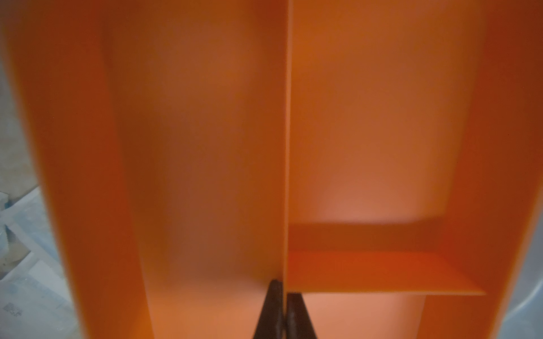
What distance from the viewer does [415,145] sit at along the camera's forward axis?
0.08m

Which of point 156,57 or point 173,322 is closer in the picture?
point 156,57

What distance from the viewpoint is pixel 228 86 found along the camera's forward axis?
0.08 meters

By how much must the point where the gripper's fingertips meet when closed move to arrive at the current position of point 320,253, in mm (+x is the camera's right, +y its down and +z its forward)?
(22, -14, 4)

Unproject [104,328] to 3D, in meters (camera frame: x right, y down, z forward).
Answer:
(-0.079, 0.063, 0.085)

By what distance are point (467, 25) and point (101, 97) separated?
14.8 centimetres

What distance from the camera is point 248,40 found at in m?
0.07

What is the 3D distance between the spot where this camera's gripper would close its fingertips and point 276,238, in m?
0.02

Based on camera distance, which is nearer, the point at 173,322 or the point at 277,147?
the point at 277,147

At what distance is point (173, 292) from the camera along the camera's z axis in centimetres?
11.0

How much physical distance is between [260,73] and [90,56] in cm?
6.7

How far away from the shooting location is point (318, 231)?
9.8cm

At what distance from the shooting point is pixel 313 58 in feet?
0.25

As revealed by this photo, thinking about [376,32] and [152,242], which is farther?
[152,242]

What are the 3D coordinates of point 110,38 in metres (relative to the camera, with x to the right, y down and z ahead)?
(-0.067, -0.053, 0.076)

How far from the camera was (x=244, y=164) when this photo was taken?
9.0 centimetres

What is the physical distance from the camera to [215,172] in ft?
0.30

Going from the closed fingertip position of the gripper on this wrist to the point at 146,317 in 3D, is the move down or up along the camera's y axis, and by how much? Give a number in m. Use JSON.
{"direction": "down", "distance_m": 0.025}

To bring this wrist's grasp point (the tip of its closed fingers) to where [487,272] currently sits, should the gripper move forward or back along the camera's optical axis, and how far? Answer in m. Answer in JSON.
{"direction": "back", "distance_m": 0.021}

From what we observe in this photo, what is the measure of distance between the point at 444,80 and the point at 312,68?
0.05 metres

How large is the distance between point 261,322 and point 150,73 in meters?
0.10

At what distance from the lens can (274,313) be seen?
70mm

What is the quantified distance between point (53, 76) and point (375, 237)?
5.66 inches

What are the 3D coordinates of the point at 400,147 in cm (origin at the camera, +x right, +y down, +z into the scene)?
(5.4, -1.3, 8.4)

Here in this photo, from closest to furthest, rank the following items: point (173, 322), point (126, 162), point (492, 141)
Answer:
point (492, 141) < point (126, 162) < point (173, 322)

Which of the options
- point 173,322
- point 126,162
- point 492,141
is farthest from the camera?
point 173,322

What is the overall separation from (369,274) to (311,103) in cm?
7.6
